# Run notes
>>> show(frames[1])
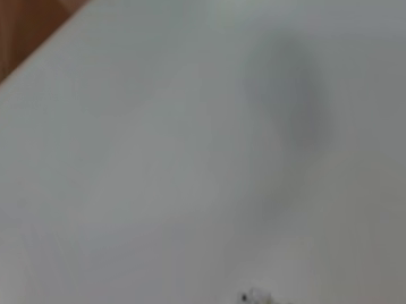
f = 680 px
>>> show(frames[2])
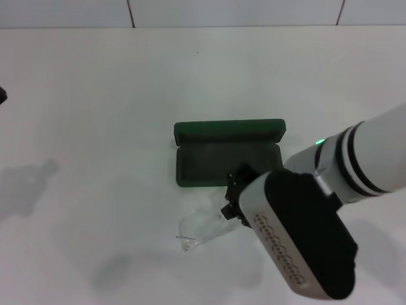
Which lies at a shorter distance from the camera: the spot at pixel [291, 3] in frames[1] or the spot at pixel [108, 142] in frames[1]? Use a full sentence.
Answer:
Of the spot at pixel [291, 3] in frames[1] and the spot at pixel [108, 142] in frames[1], the one in front from the camera's view is the spot at pixel [108, 142] in frames[1].
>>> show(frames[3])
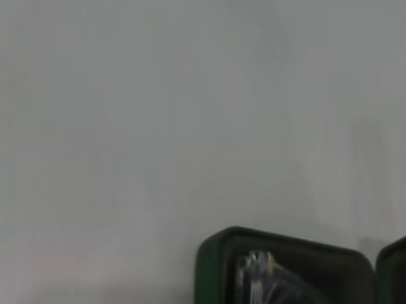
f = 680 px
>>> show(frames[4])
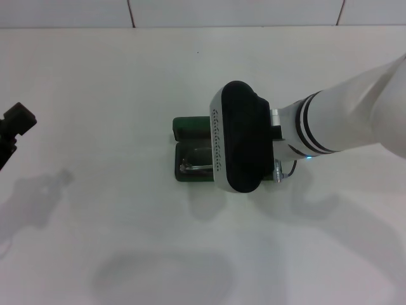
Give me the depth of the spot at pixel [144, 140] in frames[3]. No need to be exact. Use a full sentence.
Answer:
The spot at pixel [144, 140] in frames[3] lies at roughly 9 inches from the camera.
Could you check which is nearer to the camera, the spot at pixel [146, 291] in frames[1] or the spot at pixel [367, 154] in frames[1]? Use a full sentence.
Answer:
Checking the spot at pixel [146, 291] in frames[1] against the spot at pixel [367, 154] in frames[1], the one with less depth is the spot at pixel [146, 291] in frames[1].
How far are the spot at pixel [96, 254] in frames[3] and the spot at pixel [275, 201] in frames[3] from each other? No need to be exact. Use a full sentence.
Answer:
The spot at pixel [96, 254] in frames[3] and the spot at pixel [275, 201] in frames[3] sit about 3 inches from each other.
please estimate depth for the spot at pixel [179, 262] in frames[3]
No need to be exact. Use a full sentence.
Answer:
Along the camera's viewing axis, the spot at pixel [179, 262] in frames[3] is 8 inches out.
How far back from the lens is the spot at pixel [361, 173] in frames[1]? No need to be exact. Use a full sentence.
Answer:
The estimated depth of the spot at pixel [361, 173] in frames[1] from the camera is 11 inches.
